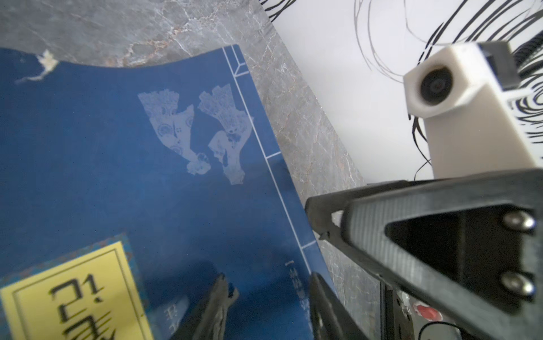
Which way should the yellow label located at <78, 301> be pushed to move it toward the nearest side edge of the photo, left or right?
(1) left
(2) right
1

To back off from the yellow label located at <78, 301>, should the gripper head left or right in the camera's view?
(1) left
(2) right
2

